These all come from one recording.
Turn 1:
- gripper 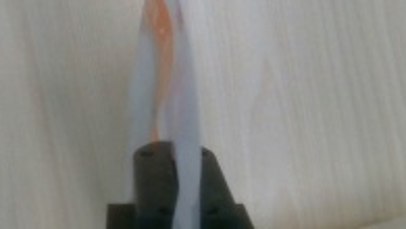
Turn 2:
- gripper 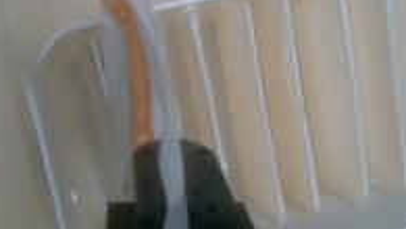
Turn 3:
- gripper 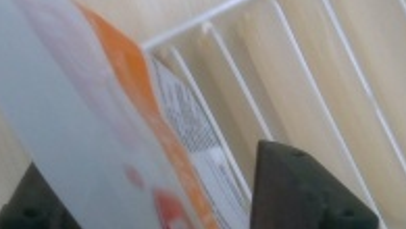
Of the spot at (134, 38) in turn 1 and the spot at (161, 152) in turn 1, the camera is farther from the spot at (134, 38) in turn 1.
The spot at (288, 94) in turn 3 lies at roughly 27.2 cm from the camera.
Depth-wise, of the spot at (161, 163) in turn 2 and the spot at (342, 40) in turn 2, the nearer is the spot at (161, 163) in turn 2.
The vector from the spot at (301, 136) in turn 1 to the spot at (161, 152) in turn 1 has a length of 22.7 cm.
